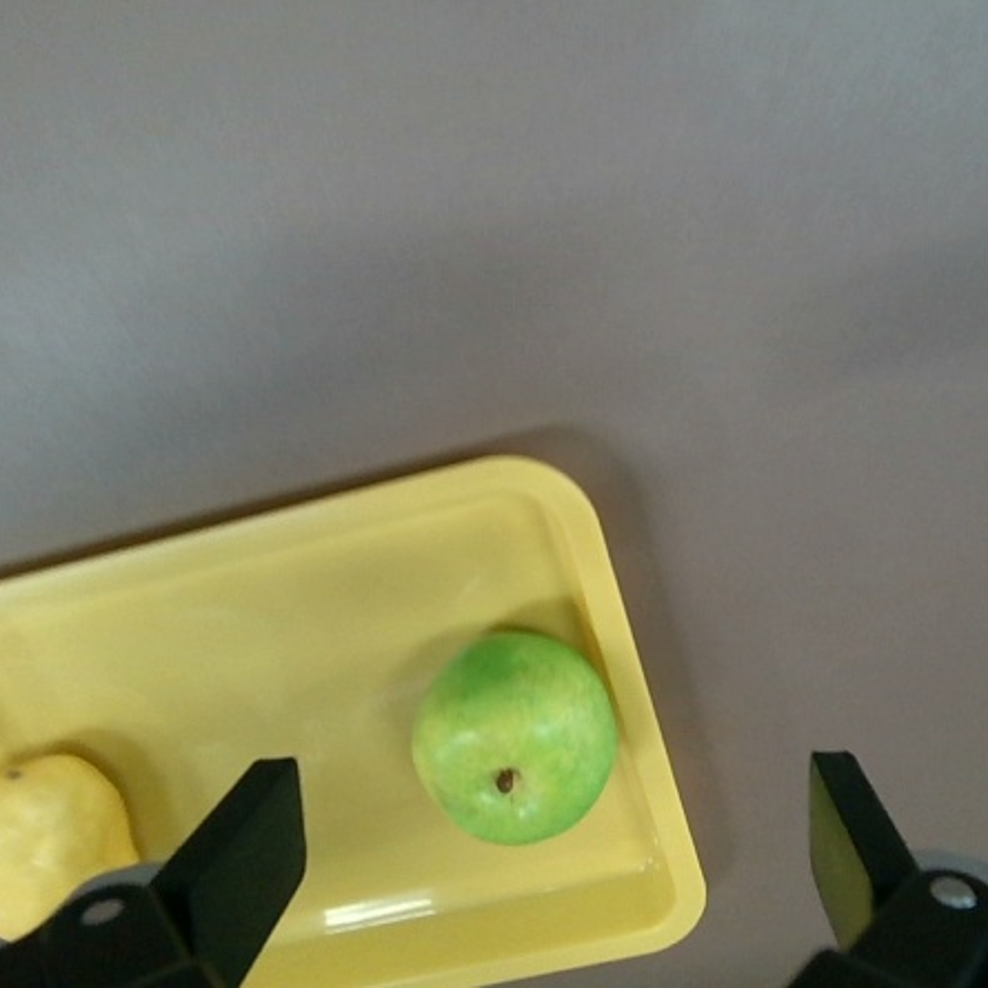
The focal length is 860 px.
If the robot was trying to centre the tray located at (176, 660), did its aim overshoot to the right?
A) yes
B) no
A
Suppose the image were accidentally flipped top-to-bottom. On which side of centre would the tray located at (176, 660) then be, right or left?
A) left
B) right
A
